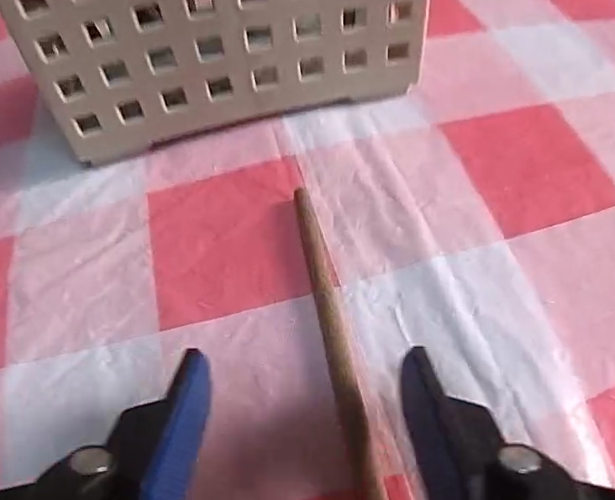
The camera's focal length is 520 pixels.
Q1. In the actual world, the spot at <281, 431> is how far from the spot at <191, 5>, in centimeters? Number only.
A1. 13.3

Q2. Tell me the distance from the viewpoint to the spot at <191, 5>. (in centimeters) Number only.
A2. 15.2

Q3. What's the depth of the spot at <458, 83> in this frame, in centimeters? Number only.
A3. 20.8

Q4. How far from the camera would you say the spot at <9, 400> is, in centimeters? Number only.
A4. 14.1

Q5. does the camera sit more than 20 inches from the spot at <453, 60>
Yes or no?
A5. No.

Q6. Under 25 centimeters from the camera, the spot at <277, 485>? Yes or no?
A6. Yes.

